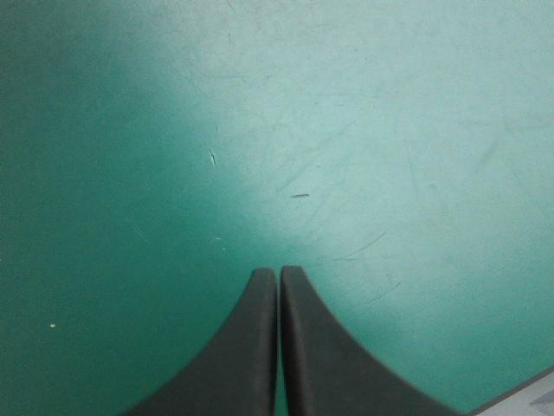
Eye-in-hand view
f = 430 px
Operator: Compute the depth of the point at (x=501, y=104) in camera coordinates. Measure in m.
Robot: 0.228 m.
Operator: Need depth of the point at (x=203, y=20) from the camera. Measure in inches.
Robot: 9.4 in.
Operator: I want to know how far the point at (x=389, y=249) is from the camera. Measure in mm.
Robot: 217 mm.
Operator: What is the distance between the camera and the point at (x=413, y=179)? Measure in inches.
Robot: 8.8 in.
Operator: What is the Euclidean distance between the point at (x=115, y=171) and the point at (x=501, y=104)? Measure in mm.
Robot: 206 mm.
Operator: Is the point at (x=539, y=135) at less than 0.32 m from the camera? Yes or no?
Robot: Yes.
